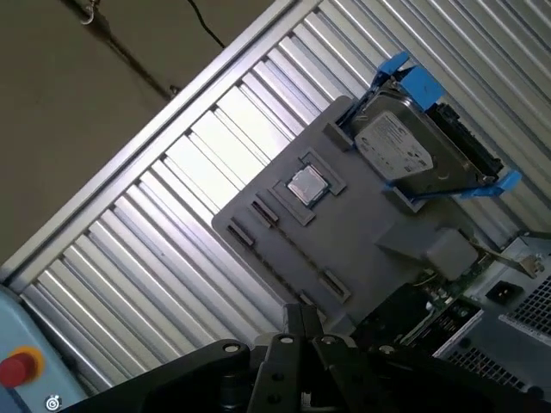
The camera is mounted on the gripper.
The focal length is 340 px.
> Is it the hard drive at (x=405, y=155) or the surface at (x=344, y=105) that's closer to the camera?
The hard drive at (x=405, y=155), it seems.
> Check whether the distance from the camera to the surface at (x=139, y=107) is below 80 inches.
Yes.
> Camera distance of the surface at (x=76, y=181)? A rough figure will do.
42 inches or so.
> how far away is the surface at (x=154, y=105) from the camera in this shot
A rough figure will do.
Roughly 42 inches from the viewpoint.
